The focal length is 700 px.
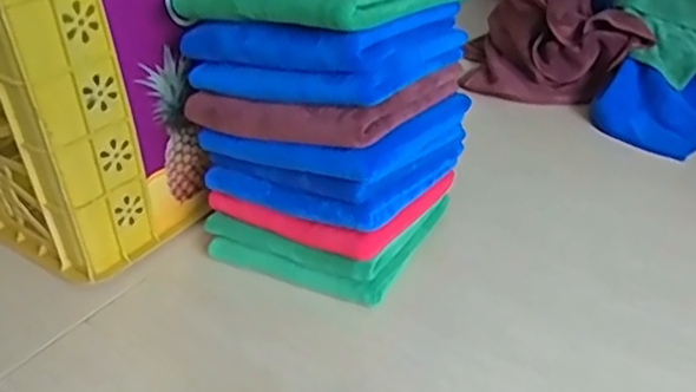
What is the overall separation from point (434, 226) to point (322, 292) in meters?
0.134

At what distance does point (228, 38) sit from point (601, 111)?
20.36 inches

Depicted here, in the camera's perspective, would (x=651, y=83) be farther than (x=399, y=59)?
Yes

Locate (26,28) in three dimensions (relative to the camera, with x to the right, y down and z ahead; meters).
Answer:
(-0.235, -0.122, 0.509)

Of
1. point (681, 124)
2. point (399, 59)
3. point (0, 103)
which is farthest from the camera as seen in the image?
point (681, 124)

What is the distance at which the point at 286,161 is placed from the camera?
549mm

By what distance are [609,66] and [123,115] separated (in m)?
0.595

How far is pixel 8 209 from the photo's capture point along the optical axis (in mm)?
670

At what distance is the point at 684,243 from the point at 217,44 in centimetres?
45.6

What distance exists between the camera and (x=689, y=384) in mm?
513

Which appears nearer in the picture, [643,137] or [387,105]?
[387,105]

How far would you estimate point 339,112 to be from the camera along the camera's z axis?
50.5 centimetres

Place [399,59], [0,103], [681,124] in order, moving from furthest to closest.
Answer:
[681,124]
[0,103]
[399,59]

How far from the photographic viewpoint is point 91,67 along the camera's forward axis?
0.557 metres

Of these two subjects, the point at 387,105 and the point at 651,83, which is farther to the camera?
the point at 651,83

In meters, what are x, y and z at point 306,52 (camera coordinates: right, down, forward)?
(-0.030, -0.103, 0.502)

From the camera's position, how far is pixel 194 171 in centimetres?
69.6

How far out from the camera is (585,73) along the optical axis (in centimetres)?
88.7

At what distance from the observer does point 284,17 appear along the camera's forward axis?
0.499 metres

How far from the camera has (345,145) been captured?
504 mm

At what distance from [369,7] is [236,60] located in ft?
0.392

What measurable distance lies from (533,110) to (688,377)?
1.404 ft

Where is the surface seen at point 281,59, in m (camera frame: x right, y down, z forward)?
(-0.049, -0.100, 0.512)
